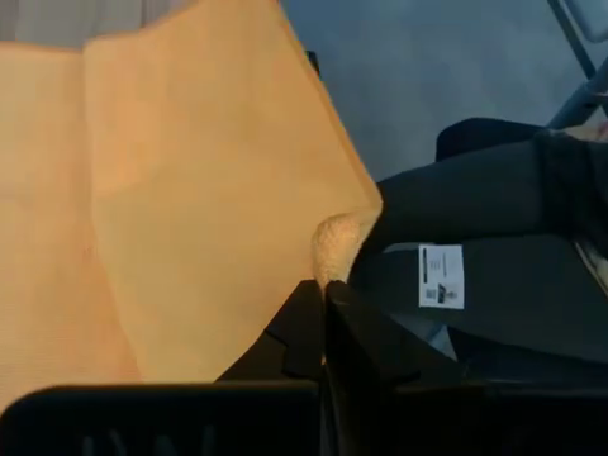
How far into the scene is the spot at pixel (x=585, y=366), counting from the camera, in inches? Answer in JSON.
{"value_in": 24.3}

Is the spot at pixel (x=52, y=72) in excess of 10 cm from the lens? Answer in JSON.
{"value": true}

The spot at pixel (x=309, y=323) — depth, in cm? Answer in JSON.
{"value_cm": 7.9}

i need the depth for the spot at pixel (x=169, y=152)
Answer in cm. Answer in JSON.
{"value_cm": 29.2}

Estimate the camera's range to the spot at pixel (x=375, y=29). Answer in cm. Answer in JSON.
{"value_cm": 162.6}

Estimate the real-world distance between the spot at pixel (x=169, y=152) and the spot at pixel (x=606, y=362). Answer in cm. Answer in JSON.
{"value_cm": 66.0}

